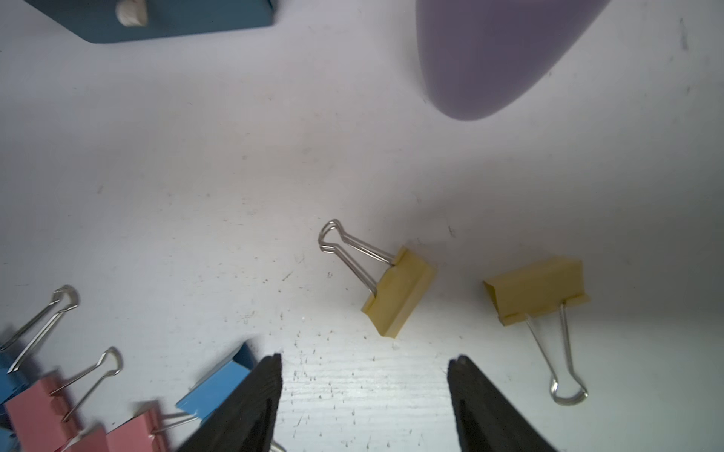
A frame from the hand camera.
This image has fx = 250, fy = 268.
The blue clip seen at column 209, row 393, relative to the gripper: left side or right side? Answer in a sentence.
Relative to my fingers, the blue clip seen at column 209, row 393 is on my left.
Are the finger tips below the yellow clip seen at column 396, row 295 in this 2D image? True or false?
True.
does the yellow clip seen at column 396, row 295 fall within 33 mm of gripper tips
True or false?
False
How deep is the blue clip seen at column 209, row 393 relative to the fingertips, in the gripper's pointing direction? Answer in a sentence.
In the gripper's forward direction, the gap from the tips to the blue clip seen at column 209, row 393 measures 4 cm.
